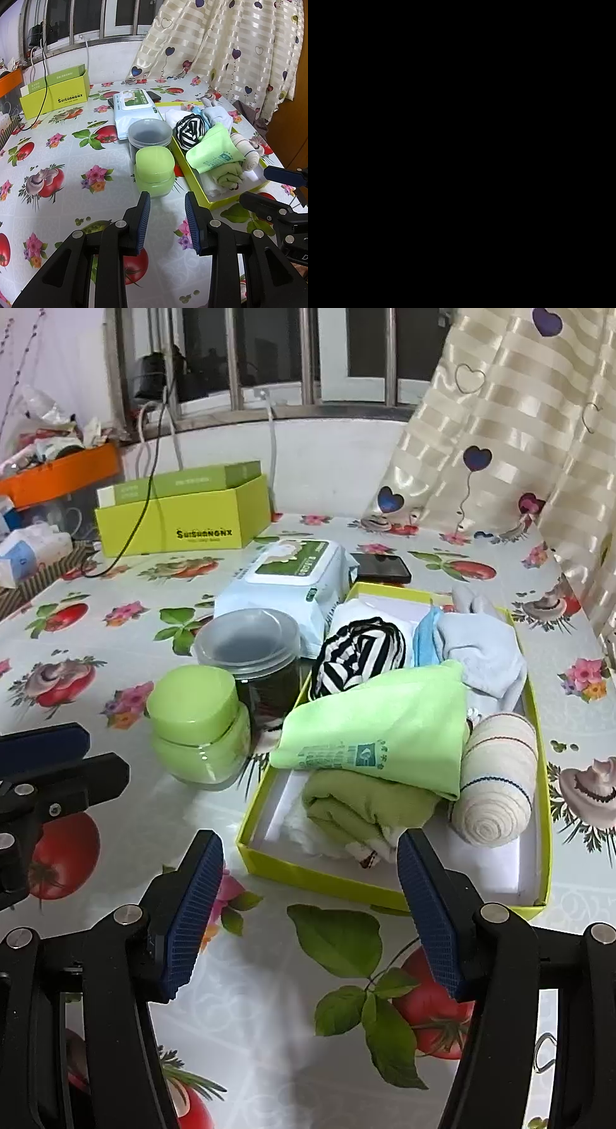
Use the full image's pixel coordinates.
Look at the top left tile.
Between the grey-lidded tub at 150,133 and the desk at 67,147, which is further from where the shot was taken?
desk
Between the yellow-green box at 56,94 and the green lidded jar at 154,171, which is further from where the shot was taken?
yellow-green box
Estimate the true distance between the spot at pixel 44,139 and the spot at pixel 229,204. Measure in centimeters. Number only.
43.4
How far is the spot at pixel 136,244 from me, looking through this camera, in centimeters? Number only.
6.6
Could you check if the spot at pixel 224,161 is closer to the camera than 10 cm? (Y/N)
N
